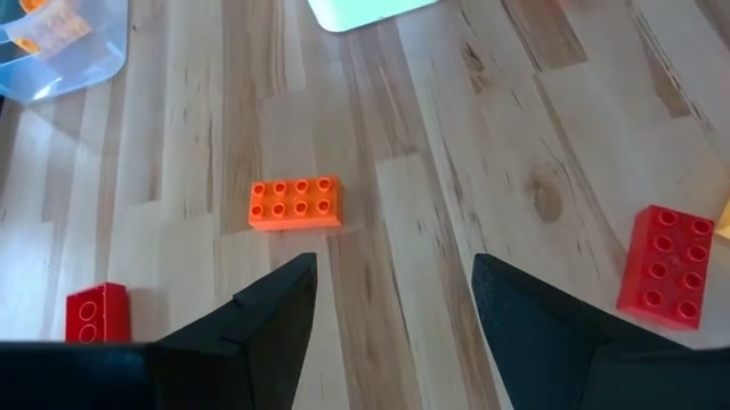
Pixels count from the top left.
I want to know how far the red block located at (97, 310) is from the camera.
25.5 centimeters
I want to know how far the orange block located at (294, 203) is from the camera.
25.7 centimeters
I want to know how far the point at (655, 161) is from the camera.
24.4 centimeters
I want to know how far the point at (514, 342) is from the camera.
8.4 centimeters
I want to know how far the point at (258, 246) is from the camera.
27.4 centimeters
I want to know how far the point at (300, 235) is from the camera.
27.1 centimeters
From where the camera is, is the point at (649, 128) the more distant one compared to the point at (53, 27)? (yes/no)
no
